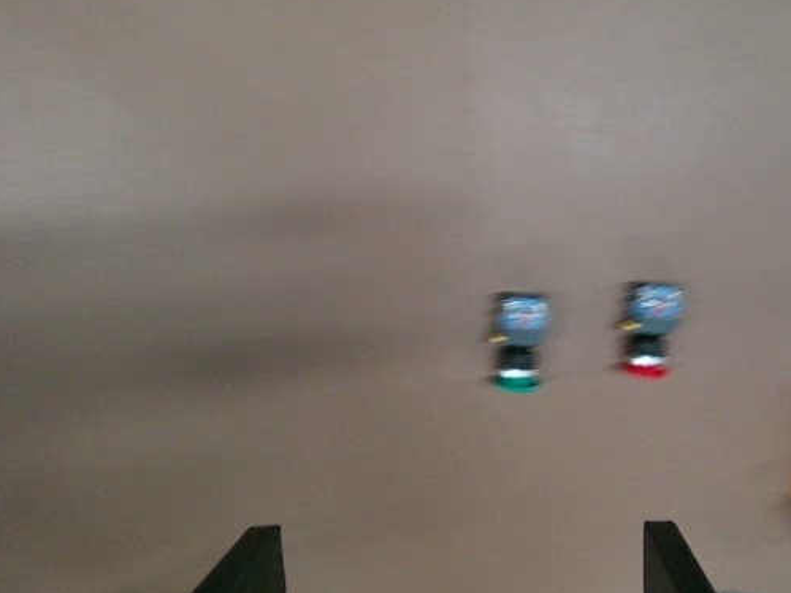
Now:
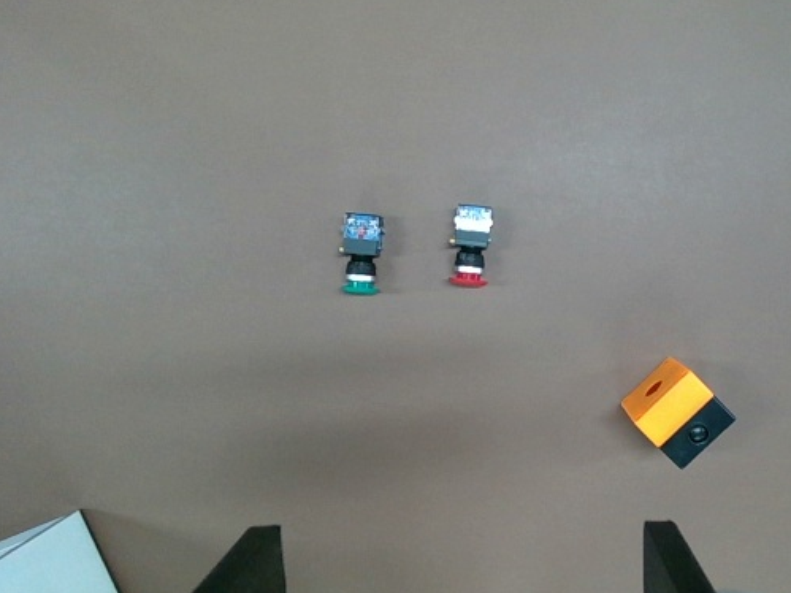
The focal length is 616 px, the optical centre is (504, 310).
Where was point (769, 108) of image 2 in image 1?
out of view
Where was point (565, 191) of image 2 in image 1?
[752, 261]
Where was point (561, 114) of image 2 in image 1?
[756, 171]
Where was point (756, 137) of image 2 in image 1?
out of view
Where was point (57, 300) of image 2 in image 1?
[125, 402]
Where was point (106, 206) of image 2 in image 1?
[185, 286]
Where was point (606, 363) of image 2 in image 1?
[779, 450]
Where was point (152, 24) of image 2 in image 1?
[240, 48]
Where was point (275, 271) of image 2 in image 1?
[404, 361]
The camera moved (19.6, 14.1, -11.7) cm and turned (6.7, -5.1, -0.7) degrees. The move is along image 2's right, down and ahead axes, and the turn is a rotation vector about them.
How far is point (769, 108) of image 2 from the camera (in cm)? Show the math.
In image 1: out of view, so can't triangulate
Depth ≈ 60.8 cm
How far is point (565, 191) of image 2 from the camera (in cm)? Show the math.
In image 1: (752, 261)
Lens distortion: small
With the camera's turn undone = (752, 261) rotated by (-6.7, 5.1, 0.7) degrees = (818, 336)
Shift in x = 818 − 565 = 253 px
Pixels from centre = 818 − 504 = 314 px
Depth = (focal length × move right − pixels from centre × move ahead) ÷ shift = (616 × 19.6 − 314 × (-11.7)) ÷ 253 = (12073.6 − (-3673.8)) ÷ 253 = 15747.4 ÷ 253 = 62.2 cm
